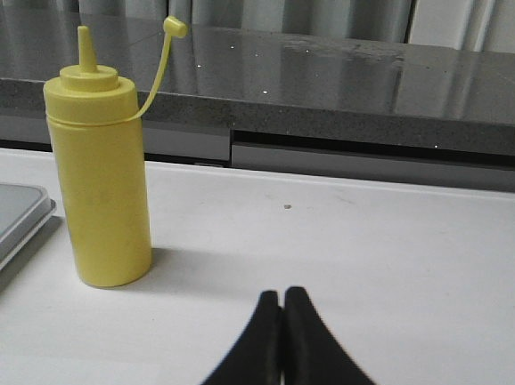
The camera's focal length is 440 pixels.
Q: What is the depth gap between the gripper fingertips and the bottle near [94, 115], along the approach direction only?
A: 20 cm forward.
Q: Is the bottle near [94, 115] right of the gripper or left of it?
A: That's left.
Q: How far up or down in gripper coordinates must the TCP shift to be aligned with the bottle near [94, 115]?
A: The gripper should go 2 cm up.
